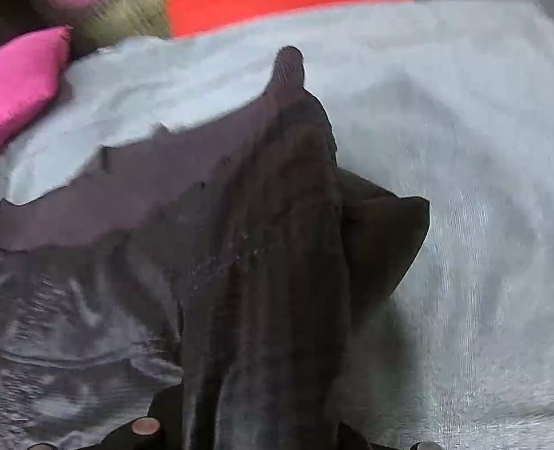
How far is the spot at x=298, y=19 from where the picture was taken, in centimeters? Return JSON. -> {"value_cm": 38.8}
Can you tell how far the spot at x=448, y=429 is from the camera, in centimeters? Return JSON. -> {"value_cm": 14.6}
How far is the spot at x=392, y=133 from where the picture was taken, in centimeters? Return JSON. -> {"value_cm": 26.2}
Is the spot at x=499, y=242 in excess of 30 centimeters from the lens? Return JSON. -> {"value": false}
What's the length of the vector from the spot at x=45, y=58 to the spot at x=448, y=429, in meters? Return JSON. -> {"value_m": 0.656}
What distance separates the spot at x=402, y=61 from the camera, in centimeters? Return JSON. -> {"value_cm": 30.7}
